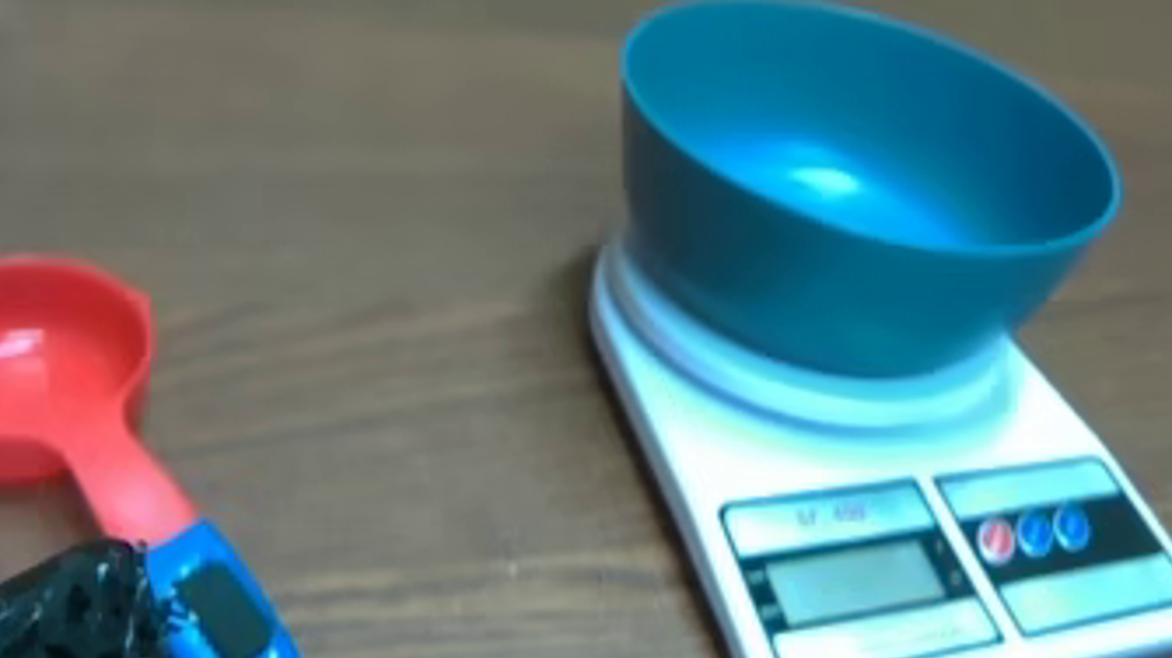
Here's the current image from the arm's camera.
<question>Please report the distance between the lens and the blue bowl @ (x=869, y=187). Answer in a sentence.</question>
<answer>The blue bowl @ (x=869, y=187) appears at a camera distance of 17.7 inches.</answer>
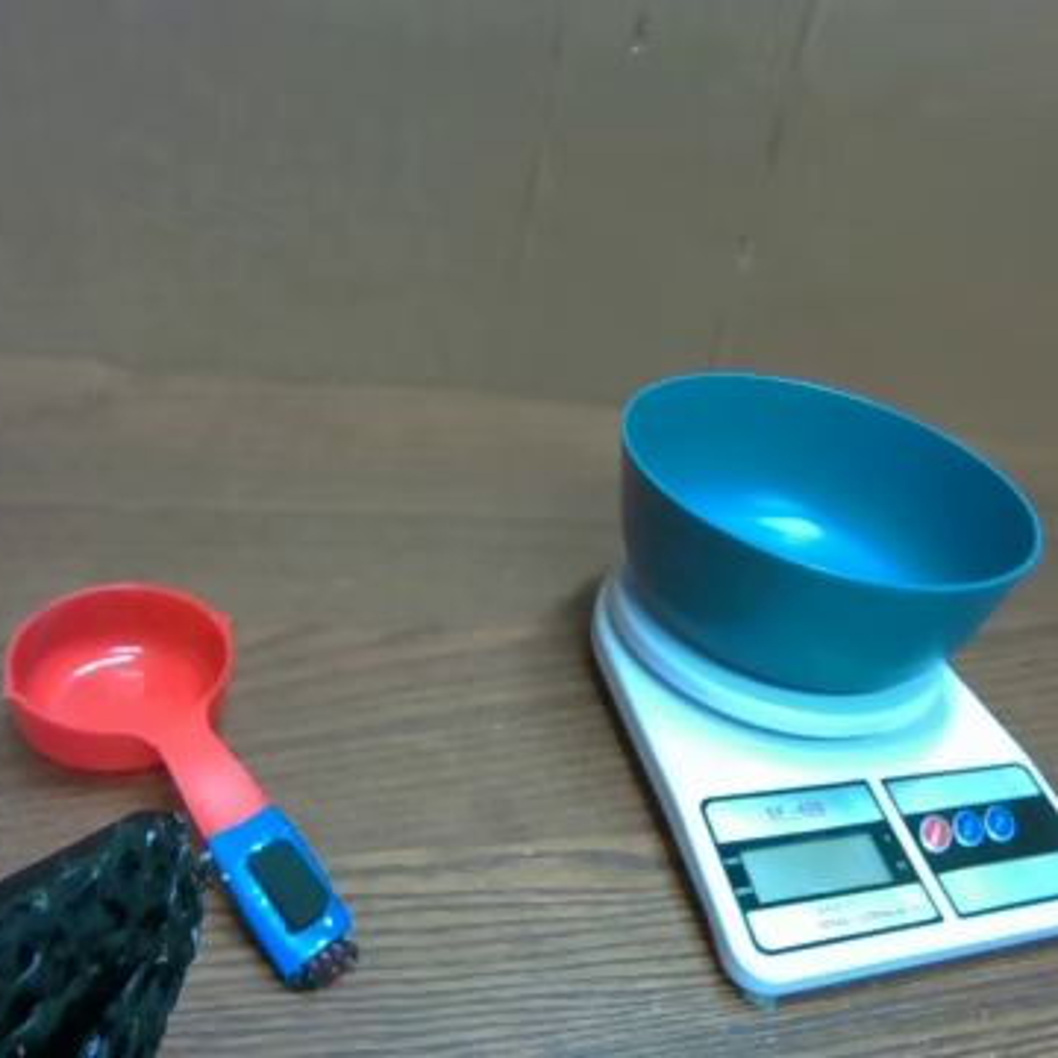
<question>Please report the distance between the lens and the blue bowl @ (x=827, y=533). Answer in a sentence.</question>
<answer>The blue bowl @ (x=827, y=533) appears at a camera distance of 17.7 inches.</answer>
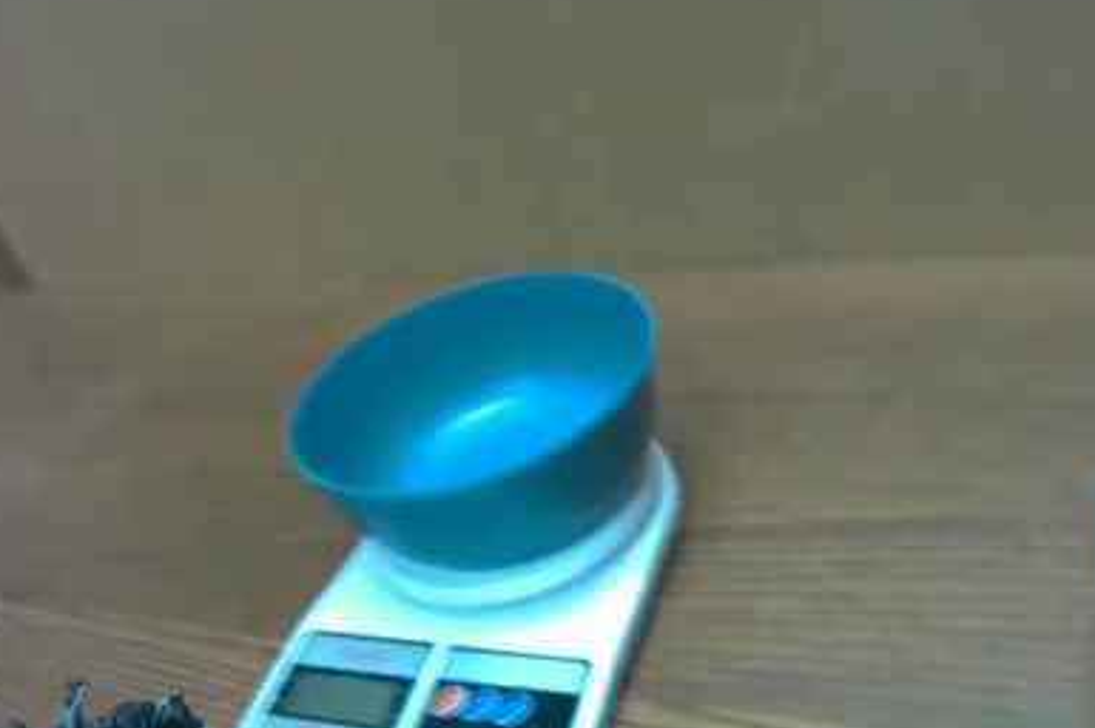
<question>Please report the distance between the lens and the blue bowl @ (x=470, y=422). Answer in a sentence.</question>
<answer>The blue bowl @ (x=470, y=422) appears at a camera distance of 18.9 inches.</answer>
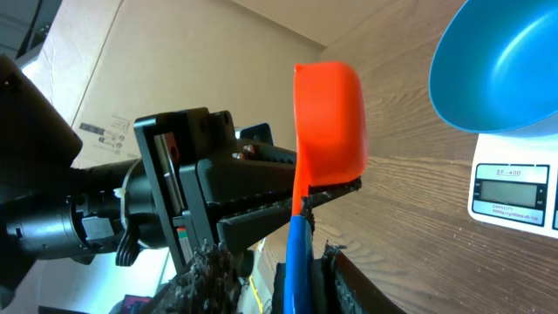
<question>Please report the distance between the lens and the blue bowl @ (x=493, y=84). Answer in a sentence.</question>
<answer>The blue bowl @ (x=493, y=84) appears at a camera distance of 11.9 inches.</answer>
